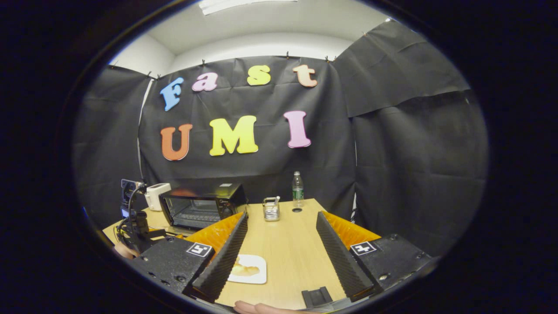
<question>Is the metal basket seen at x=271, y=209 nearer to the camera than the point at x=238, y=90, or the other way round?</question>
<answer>the metal basket seen at x=271, y=209</answer>
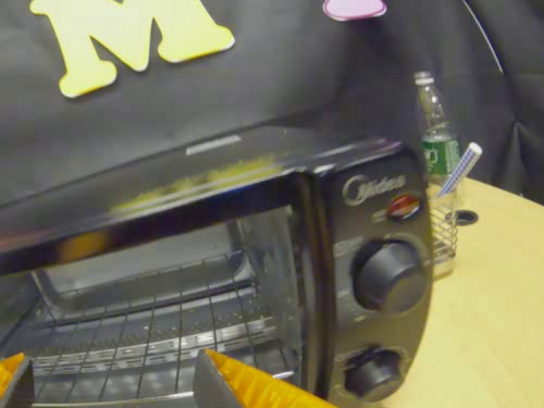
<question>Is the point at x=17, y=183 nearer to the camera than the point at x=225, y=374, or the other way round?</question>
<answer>the point at x=225, y=374</answer>
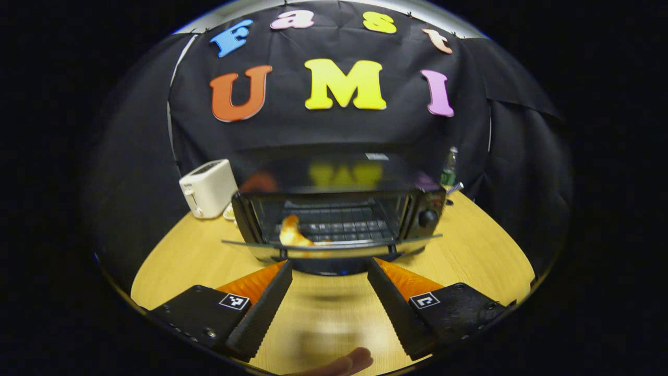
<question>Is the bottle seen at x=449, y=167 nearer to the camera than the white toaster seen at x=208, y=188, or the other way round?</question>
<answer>the white toaster</answer>
